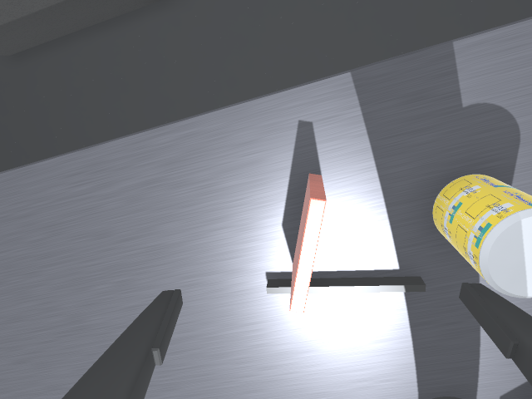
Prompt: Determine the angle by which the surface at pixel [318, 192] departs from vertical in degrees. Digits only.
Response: 0

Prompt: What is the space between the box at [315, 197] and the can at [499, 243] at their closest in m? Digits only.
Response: 0.12

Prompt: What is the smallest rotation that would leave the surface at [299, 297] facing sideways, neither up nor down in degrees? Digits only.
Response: 90

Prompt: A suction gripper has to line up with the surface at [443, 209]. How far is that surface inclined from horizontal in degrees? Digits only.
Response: 90

